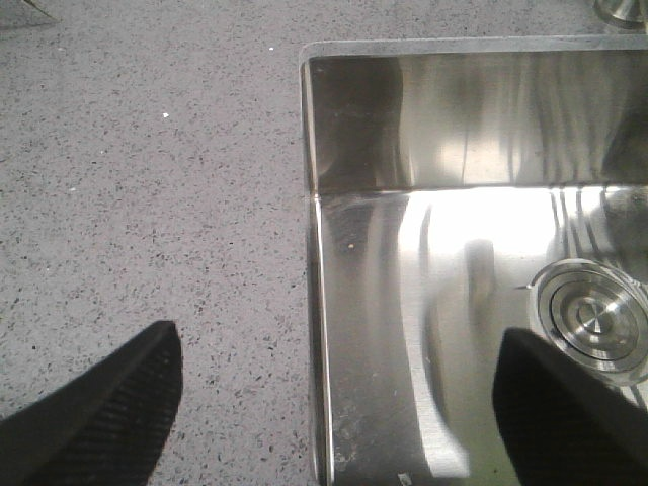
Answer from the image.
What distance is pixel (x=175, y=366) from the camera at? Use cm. 11.6 centimetres
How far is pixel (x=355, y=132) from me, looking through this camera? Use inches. 18.2 inches
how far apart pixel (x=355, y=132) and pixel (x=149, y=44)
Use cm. 19.2 centimetres
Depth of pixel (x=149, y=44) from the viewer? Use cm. 41.6 centimetres
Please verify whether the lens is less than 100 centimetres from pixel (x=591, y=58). yes
